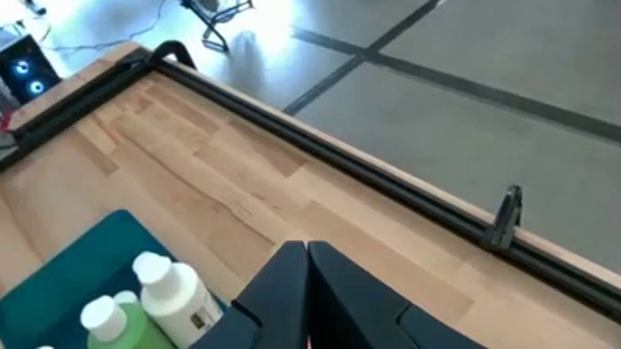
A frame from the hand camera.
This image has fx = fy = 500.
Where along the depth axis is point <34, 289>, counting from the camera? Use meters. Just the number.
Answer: 0.539
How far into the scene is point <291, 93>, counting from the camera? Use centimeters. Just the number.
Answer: 228.3
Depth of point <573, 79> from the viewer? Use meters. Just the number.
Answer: 1.930
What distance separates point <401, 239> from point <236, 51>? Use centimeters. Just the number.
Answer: 231.0
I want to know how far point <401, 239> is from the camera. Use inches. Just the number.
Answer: 21.5
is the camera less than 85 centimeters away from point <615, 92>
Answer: no
